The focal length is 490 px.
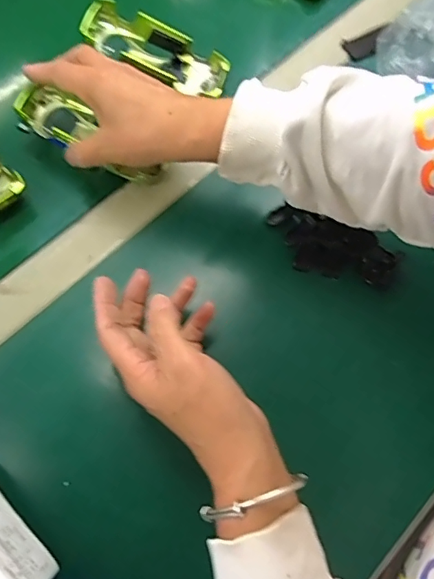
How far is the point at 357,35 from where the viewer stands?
0.507 meters

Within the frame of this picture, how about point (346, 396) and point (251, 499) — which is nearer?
point (251, 499)

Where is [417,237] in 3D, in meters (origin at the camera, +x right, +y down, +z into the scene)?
(0.139, -0.035, 0.348)

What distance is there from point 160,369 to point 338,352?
9.13 inches

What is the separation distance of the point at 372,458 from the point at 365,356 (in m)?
0.094

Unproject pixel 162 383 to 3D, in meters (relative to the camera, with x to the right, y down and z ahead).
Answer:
(-0.033, 0.056, 0.286)

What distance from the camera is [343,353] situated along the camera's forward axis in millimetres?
466

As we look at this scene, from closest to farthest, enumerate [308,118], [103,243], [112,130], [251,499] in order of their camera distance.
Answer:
[251,499] → [308,118] → [112,130] → [103,243]

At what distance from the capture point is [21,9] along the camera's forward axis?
2.341 ft

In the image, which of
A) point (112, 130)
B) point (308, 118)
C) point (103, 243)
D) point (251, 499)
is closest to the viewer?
point (251, 499)

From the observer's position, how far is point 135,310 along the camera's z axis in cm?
34.9

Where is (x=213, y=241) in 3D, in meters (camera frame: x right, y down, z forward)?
(-0.004, -0.044, 0.469)

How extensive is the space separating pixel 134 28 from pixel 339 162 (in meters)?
0.277

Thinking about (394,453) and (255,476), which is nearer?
(255,476)

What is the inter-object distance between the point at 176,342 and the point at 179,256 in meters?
0.189

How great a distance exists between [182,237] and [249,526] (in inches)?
10.81

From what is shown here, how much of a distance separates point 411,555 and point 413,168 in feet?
0.859

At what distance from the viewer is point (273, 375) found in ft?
1.541

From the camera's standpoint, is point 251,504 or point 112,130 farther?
point 112,130

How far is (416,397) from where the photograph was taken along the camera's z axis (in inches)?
17.71

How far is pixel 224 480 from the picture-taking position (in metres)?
0.277

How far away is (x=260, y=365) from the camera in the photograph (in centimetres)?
47.1

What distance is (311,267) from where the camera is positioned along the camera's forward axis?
40.0cm
